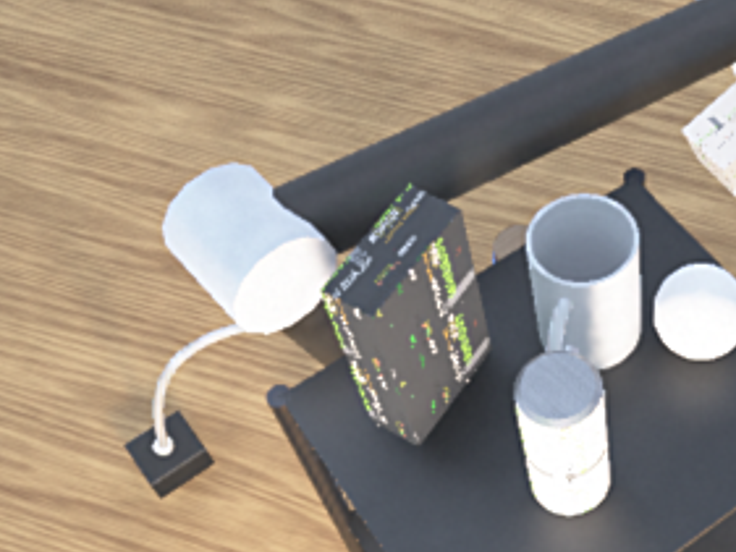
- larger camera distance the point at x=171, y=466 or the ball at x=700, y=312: The point at x=171, y=466
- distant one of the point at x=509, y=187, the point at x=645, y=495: The point at x=509, y=187
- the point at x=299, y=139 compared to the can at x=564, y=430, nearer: The can at x=564, y=430
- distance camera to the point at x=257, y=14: 181.2 cm
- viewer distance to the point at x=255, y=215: 87.3 cm
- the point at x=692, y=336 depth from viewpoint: 84.0 cm
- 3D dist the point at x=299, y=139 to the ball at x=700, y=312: 91.2 cm
